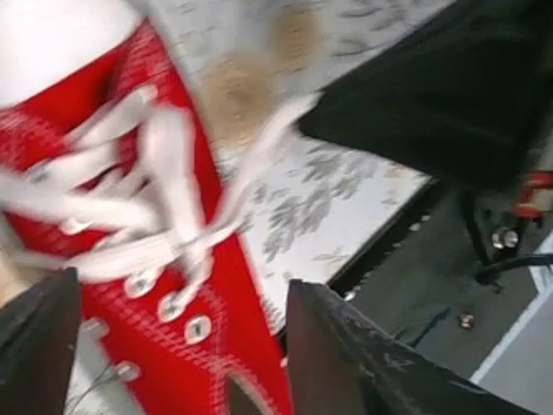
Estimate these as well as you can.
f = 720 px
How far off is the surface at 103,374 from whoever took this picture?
292 millimetres

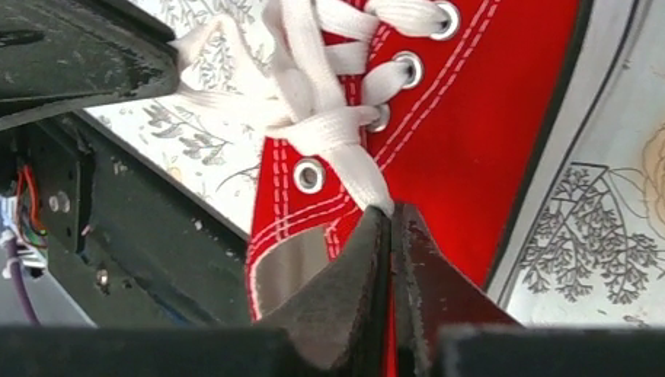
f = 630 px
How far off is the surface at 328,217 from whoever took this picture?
180 millimetres

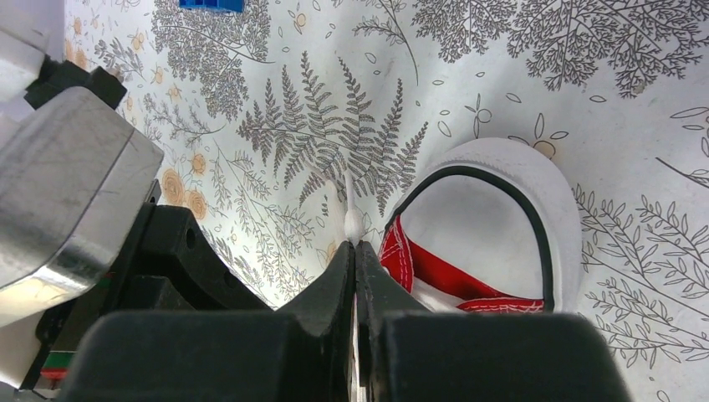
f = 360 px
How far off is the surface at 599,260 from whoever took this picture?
157 millimetres

